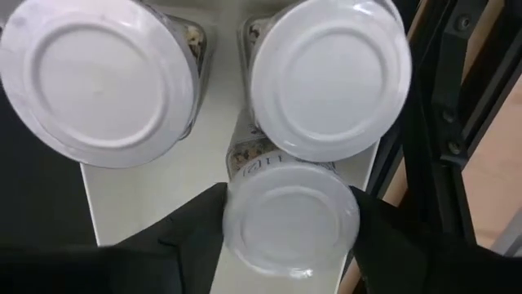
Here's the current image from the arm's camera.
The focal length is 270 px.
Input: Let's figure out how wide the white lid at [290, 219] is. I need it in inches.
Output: My estimate is 1.8 in.
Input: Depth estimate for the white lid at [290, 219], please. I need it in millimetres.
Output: Depth: 87 mm.
